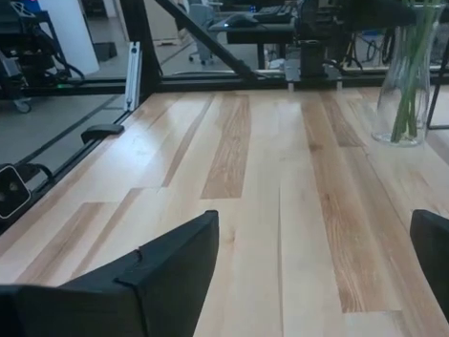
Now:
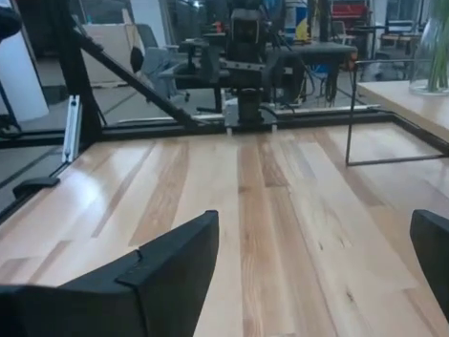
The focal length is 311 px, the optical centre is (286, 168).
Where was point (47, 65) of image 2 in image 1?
[96, 22]
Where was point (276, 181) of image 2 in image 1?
[350, 141]
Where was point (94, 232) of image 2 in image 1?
[164, 181]
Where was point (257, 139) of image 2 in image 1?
[321, 96]
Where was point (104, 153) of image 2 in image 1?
[164, 103]
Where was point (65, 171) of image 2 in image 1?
[127, 119]
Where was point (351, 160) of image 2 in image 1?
[433, 123]
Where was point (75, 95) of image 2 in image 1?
[136, 42]
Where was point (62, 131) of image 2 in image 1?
[122, 79]
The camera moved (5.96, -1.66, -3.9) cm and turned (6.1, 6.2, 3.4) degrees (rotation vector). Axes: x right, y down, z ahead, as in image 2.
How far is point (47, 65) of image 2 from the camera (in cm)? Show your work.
Same point in image 1: (96, 22)
Lens distortion: small
Corrected for the turn = (96, 22) rotated by (-6.1, -6.2, -3.4) degrees = (48, 64)
Parallax in x = 48 - 47 = 1 px, too small to triangulate
Estimated depth ≈ 489.1 cm
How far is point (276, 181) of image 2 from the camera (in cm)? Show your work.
Same point in image 1: (350, 141)
Lens distortion: small
Corrected for the turn = (350, 141) rotated by (-6.1, -6.2, -3.4) degrees = (315, 172)
Parallax in x = 315 - 276 = 39 px
Pixels from centre = 315 - 286 = 29 px
Depth = (focal length · move right - pixels from centre · move ahead) / parallax = (311 · 5.96 - 29 · (-3.9)) / 39 = (1853.56 - (-113.1)) / 39 = 1966.66 / 39 = 50.4 cm
